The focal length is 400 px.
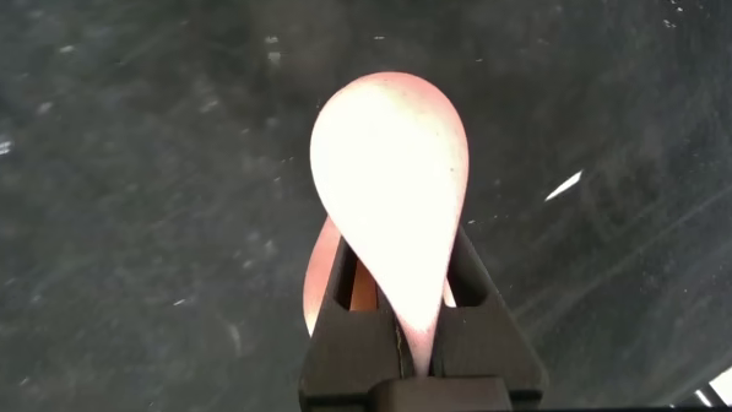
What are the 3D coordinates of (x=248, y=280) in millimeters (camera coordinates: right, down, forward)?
(-51, 32, 172)

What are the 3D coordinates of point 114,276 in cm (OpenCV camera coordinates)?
(-10.2, 2.8, 15.8)

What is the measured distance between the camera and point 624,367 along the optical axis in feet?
0.823

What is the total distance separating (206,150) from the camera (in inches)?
5.94

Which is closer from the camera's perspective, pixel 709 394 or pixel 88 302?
pixel 88 302

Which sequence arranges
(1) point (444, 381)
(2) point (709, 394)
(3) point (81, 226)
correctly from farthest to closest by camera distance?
(2) point (709, 394)
(3) point (81, 226)
(1) point (444, 381)

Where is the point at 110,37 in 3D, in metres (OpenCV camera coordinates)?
(-0.087, -0.058, 0.132)

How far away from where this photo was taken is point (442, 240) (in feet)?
0.238

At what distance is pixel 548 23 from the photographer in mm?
166

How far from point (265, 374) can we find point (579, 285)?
17.2cm

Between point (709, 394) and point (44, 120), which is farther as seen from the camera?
point (709, 394)

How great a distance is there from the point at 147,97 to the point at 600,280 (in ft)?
0.782

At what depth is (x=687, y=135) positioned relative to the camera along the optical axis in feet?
0.665

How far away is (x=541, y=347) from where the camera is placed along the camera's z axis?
227mm

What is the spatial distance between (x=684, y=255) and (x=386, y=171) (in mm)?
242

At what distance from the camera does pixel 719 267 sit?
0.241m

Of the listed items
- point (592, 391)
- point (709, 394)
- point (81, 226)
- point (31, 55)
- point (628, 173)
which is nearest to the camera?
point (31, 55)

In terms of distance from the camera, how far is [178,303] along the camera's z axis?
0.168 m

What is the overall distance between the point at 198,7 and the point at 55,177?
0.264 feet

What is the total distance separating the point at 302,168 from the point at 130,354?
0.364 ft

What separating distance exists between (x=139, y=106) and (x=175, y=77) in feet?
0.055

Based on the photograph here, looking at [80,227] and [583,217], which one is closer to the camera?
[80,227]

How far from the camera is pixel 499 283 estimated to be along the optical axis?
0.205 m
